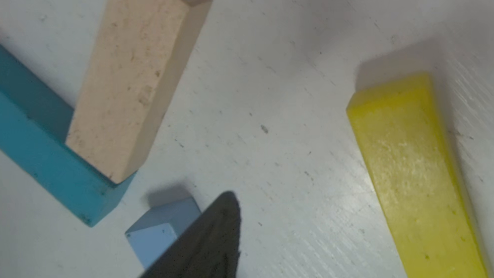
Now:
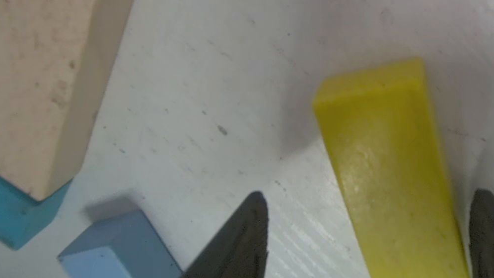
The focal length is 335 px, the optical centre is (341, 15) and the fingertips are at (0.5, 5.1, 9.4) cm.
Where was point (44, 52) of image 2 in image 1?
[138, 64]
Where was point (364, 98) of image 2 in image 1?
[385, 103]
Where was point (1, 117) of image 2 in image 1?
[96, 114]
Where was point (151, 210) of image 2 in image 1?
[200, 196]
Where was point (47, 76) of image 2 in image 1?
[138, 82]
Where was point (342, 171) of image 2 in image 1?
[371, 162]
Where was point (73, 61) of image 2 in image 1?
[159, 71]
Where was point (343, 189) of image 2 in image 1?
[373, 177]
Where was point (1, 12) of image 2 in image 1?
[109, 33]
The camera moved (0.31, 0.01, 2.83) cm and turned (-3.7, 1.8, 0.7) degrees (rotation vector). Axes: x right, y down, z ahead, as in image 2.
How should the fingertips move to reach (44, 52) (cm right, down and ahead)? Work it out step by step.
Same point in image 1: (138, 64)
Lens distortion: small
Corrected for the turn = (138, 64) rotated by (3.7, -1.8, -0.7) degrees = (125, 45)
Parallax in x = 125 - 44 = 81 px
Pixels from centre = 125 - 341 = -216 px
Depth = (focal length × move right - pixels from centre × move ahead) / parallax = (335 × 0.31 - (-216) × 2.83) / 81 = (103.85 - (-611.28)) / 81 = 715.13 / 81 = 8.8 cm
Right of the camera = (x - centre x) × depth / focal length = (44 - 341) × 8.8 / 335 = -7.8 cm
Down from the camera = (y - centre y) × depth / focal length = (52 - 15) × 8.8 / 335 = 1.0 cm
From the fingertips = (right, down, depth) - fingertips = (-7.8, 1.0, 8.8) - (0.5, 5.1, 9.4) = (-8.3, -4.1, -0.6) cm
Between the fingers? no
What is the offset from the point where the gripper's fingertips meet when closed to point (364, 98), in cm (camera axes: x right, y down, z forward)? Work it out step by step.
Same point in image 1: (385, 103)
Lens distortion: small, but non-square pixels can throw off triangulation
Depth ≈ 7.9 cm
Right of the camera ≈ 0.5 cm
Down from the camera ≈ 1.8 cm
From the fingertips = (right, down, depth) - fingertips = (0.5, 1.8, 7.9) - (0.5, 5.1, 9.4) = (0.0, -3.3, -1.5) cm
Between the fingers? no
